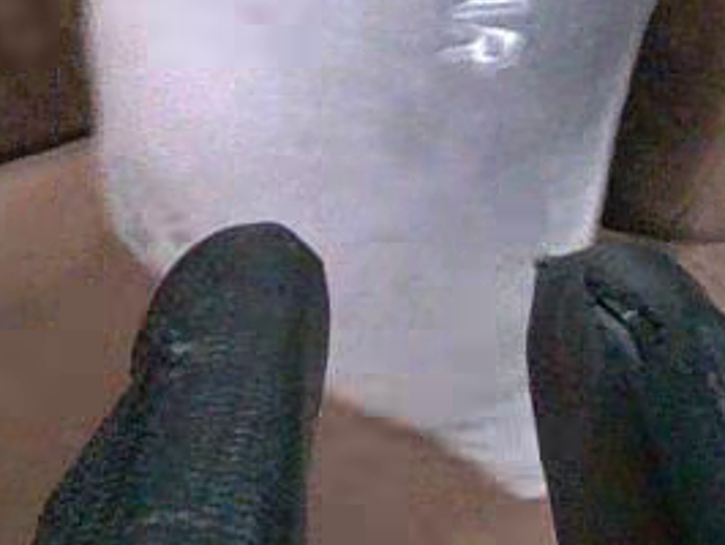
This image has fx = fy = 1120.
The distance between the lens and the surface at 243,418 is 0.07 m.
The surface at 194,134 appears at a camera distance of 0.34 m.
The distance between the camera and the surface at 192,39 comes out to 0.32 m.
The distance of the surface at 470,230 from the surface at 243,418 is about 0.27 m.
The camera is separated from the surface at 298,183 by 0.33 m.
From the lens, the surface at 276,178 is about 0.33 m away.
